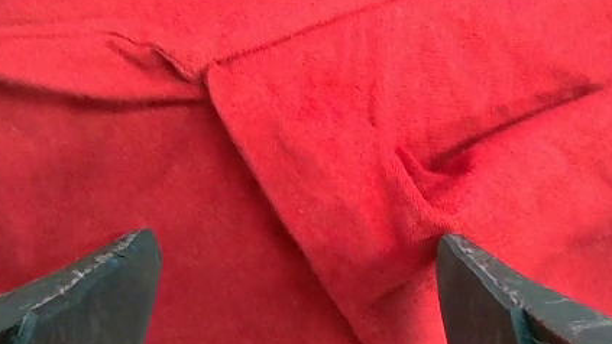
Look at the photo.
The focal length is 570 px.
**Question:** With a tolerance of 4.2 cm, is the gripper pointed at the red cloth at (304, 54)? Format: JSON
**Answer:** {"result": true}

